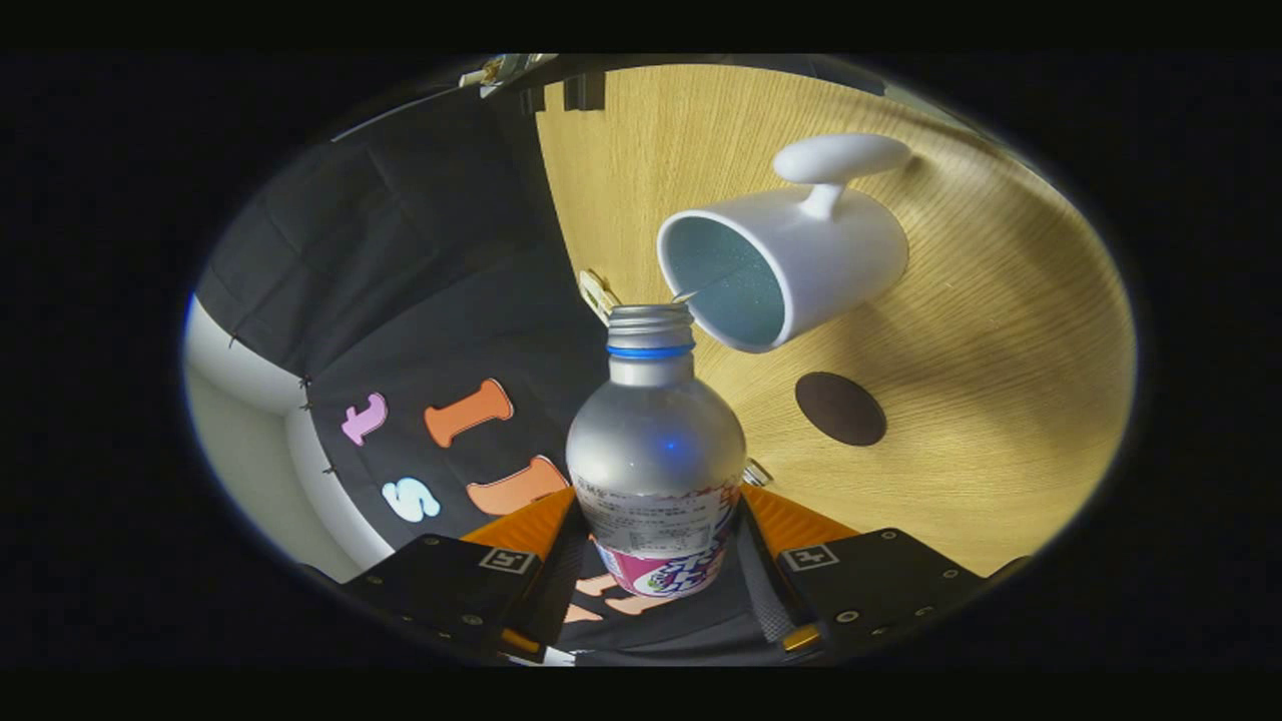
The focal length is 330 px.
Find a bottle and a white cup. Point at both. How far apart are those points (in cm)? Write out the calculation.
Bottle: at (656, 449), depth ≈ 8.8 cm
White cup: at (785, 253), depth ≈ 7.5 cm
Difference in the image plane ≈ 6.8 cm
Depth difference = 8.8 - 7.5 = 1.3 cm
Total distance = √(difference in the image plane² + depth difference²) = √(6.8² + 1.3²) = 6.9 cm
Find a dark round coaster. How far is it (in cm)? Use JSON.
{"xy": [838, 407], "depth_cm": 18.9}
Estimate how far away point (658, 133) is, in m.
0.159
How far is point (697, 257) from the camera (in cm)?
11.8
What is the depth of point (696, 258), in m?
0.118
